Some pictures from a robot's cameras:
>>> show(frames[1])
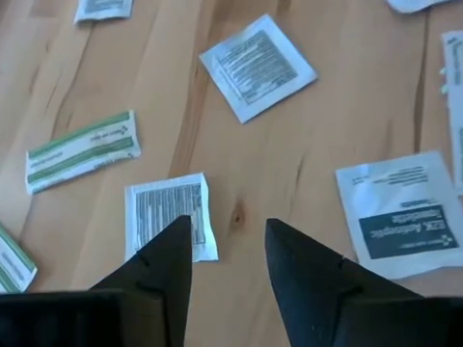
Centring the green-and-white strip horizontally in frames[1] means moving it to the right.
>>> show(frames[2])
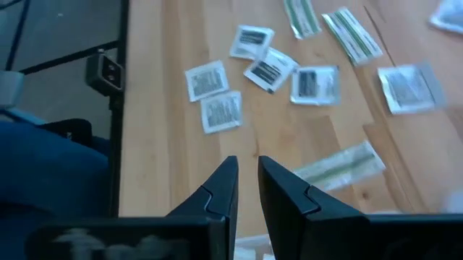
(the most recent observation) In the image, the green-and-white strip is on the right.
